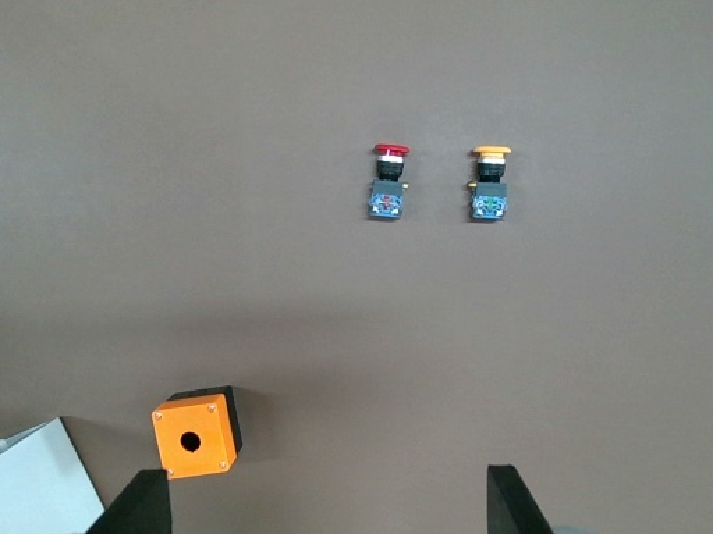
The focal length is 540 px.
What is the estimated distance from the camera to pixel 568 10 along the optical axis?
574mm

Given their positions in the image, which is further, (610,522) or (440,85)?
(610,522)

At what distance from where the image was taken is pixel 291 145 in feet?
1.964

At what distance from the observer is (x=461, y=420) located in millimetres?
620

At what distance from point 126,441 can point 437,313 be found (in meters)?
0.400

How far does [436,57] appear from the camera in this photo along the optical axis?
584 millimetres

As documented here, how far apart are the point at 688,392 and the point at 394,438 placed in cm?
34.3

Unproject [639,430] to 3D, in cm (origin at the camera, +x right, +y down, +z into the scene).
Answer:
(33.0, 19.0, 61.3)

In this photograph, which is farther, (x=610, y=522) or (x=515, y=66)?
(x=610, y=522)

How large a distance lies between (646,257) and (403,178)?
11.29 inches

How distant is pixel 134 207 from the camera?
0.613 metres

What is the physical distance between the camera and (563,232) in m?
0.596

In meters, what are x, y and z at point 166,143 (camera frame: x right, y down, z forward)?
(-0.212, -0.137, 0.605)

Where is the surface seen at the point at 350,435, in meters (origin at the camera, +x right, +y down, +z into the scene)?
(-0.007, 0.199, 0.628)

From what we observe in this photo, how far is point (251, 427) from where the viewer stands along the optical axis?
2.070ft

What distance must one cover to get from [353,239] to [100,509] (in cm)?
44.3

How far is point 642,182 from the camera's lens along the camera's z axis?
1.928 feet

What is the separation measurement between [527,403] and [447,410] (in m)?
0.092

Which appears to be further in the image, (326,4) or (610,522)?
(610,522)

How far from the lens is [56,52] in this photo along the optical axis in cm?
60.0

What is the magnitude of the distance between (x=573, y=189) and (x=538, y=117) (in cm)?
8.8
